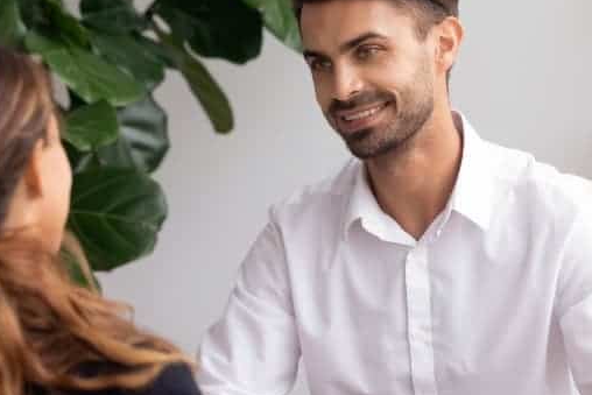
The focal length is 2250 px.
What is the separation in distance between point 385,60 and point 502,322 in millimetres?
412

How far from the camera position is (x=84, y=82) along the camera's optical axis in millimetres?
3920

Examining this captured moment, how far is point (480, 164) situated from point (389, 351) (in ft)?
0.98

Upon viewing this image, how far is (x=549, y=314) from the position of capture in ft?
10.3

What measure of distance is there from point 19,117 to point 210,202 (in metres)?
3.30

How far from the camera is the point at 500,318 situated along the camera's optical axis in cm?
320

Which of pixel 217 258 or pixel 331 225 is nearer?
pixel 331 225

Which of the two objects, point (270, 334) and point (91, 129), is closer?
point (270, 334)

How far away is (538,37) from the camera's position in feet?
16.1

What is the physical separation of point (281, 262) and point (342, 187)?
149mm

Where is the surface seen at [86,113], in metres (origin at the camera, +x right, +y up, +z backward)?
(-0.37, 0.15, -4.03)

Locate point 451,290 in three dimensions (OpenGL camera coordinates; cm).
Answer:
(22, -13, -323)

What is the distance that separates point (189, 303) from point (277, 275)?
183 centimetres

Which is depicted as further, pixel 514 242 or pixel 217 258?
pixel 217 258

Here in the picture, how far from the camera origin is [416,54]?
3.27 m

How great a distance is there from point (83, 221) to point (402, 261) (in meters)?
0.99

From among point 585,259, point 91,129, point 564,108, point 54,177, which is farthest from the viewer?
point 564,108

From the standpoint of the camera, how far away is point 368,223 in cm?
327

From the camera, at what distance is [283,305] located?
3.36m

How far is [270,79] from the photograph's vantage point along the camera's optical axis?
199 inches

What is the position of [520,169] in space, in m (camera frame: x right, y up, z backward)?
(0.33, 0.04, -3.28)

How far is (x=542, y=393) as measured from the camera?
3.19 m

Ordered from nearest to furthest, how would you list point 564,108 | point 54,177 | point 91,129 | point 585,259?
point 54,177, point 585,259, point 91,129, point 564,108
